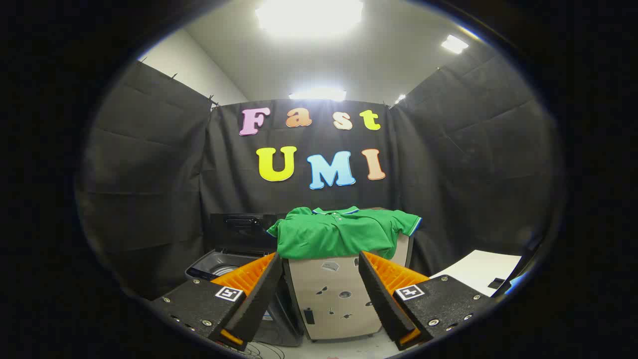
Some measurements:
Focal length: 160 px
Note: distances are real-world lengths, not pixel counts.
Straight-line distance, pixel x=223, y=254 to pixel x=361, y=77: 310.2 cm.
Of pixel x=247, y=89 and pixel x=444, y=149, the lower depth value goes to pixel x=444, y=149.
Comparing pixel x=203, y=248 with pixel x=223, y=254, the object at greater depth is pixel x=203, y=248.
